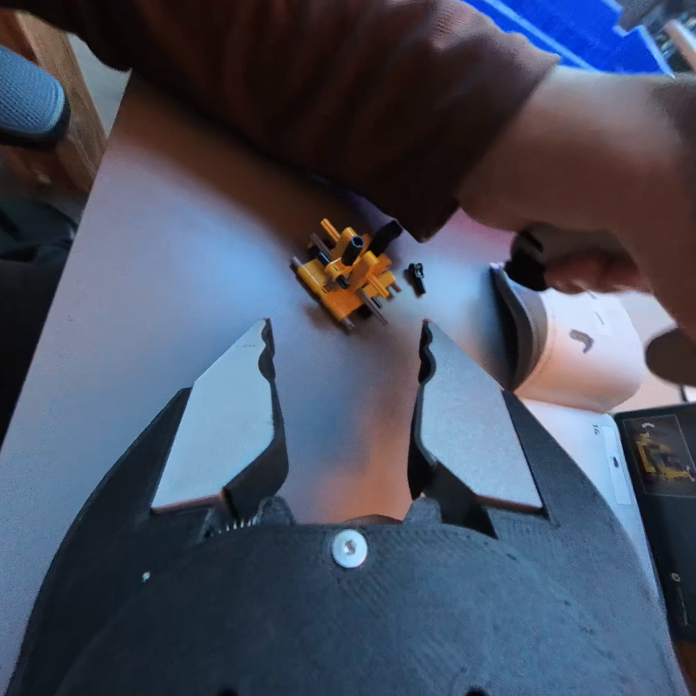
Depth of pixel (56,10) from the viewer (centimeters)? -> 15.4cm
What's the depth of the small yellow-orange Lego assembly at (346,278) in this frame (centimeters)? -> 16.9cm
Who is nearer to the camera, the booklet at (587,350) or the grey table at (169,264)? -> The grey table
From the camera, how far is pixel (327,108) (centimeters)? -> 14.8cm
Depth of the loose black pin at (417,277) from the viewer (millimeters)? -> 209mm
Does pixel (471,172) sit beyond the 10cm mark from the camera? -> Yes
